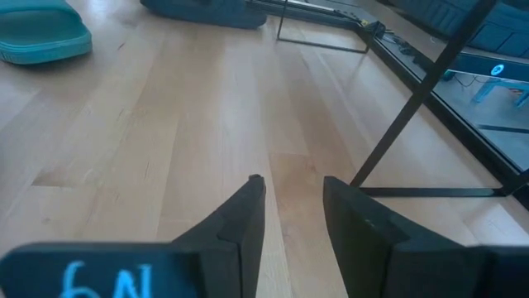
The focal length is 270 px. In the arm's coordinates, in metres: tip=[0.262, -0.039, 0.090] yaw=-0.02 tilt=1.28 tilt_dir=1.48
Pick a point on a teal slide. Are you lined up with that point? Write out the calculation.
Teal slide: at (41, 34)
Going straight down, the gripper lands: below the image
Error right in the image ≈ -0.260 m
Error up in the image ≈ 0.242 m
Image right, in the arm's axes = (cos(yaw), sin(yaw)) = (cos(-0.02), sin(-0.02)) = (1.000, -0.020)
Image up, in the arm's axes = (-sin(yaw), cos(yaw)) = (0.020, 1.000)
Move = error right × image right + error up × image up = -0.260 × (1.000, -0.020) + 0.242 × (0.020, 1.000) = (-0.255, 0.247) m
Goal = tip + move = (0.262, -0.039) + (-0.255, 0.247) = (0.007, 0.208) m
Distance to move = √((-0.255)² + 0.247²) = 0.355 m
Lined up (within 0.02 m)? 0.355 ≥ 0.02, so no
